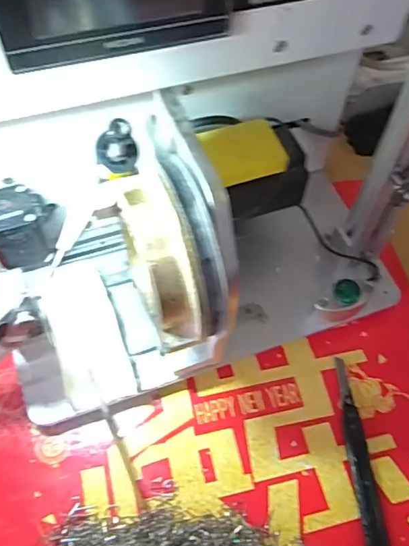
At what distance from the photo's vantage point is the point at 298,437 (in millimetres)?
425

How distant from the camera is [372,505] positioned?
38.6 cm

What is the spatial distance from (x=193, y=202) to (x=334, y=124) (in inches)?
10.83

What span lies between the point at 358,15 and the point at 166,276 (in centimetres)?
24.1

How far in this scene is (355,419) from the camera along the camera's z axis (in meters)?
0.421

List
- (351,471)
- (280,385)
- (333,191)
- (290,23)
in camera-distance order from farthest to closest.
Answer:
1. (333,191)
2. (280,385)
3. (351,471)
4. (290,23)

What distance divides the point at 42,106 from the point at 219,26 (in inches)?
5.45

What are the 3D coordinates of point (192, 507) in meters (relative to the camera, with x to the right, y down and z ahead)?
(-0.009, 0.184, 0.388)

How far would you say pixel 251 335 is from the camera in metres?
0.459

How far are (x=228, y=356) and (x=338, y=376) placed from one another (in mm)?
102

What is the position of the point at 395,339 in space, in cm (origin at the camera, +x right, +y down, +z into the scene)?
(18.2, 6.3, 47.5)

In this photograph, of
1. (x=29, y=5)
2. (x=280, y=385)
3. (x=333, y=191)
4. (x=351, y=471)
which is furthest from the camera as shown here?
(x=333, y=191)

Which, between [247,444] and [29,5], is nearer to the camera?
[29,5]

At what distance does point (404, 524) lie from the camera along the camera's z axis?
38.7 cm

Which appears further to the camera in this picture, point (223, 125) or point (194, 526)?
point (223, 125)

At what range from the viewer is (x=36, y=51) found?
0.304 metres

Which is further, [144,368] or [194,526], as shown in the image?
[144,368]

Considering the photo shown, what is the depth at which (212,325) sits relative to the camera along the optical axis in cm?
31.1

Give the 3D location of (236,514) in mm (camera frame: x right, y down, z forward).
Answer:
(25, 189, 387)

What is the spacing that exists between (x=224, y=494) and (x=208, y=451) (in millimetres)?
36

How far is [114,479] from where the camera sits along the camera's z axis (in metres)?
0.401

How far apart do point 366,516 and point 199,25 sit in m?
0.371

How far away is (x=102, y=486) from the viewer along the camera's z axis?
0.398 m
